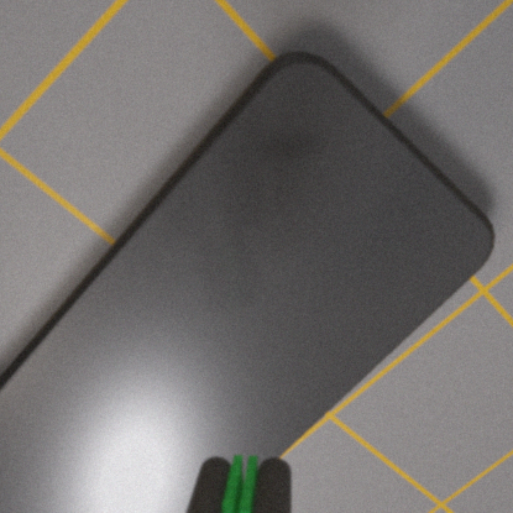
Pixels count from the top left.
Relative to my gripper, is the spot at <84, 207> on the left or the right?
Left.
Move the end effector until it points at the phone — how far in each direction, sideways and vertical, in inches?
0.3 in to the left and 1.1 in up.
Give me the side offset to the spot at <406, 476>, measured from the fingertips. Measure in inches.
1.8 in to the right.
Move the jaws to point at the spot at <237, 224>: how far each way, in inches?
0.2 in to the left and 1.9 in up.
